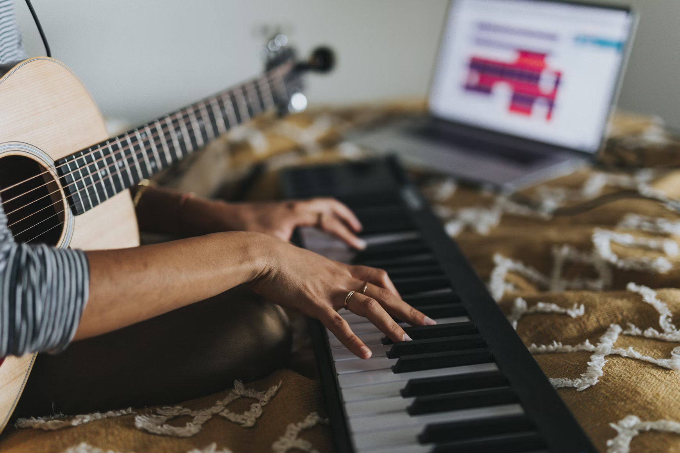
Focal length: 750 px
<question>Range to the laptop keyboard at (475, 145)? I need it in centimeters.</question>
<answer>Somewhere near 115.8 cm.</answer>
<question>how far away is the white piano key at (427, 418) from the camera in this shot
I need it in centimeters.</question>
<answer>The camera is 58.0 cm from the white piano key at (427, 418).</answer>
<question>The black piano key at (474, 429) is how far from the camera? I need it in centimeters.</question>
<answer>Roughly 56.7 cm.</answer>
